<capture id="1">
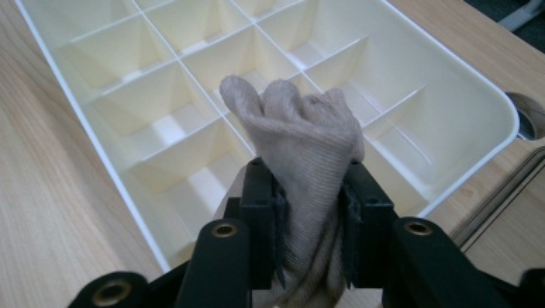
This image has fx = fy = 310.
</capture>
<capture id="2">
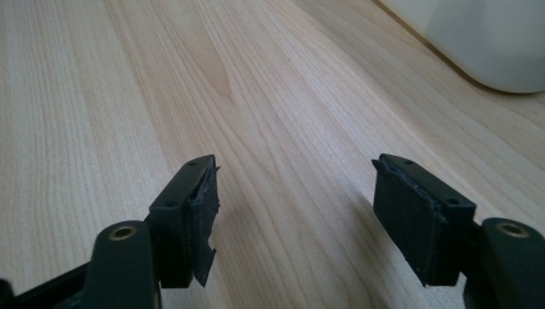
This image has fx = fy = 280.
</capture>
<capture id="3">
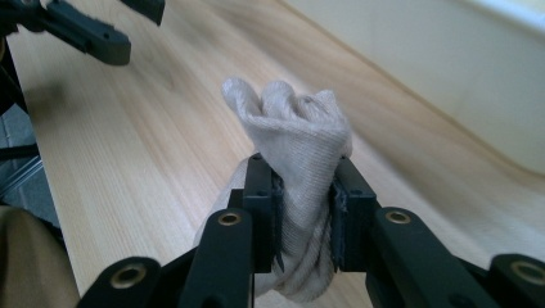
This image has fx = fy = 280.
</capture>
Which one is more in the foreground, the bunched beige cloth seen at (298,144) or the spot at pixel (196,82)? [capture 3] The bunched beige cloth seen at (298,144)
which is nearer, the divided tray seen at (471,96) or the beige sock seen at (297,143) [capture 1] The beige sock
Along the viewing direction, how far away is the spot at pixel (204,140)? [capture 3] 19.5 cm
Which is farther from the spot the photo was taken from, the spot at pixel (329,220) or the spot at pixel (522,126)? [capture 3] The spot at pixel (522,126)
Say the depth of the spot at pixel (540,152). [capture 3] 11.3 cm
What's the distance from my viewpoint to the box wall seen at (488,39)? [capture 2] 12.2 cm
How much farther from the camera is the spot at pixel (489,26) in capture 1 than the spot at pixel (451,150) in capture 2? 19.4 cm
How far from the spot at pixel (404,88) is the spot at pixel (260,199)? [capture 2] 9.0 cm
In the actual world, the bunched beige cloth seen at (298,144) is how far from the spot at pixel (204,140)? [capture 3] 12.8 cm
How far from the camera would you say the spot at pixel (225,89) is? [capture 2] 14.2 cm
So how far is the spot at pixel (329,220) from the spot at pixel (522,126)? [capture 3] 9.0 cm
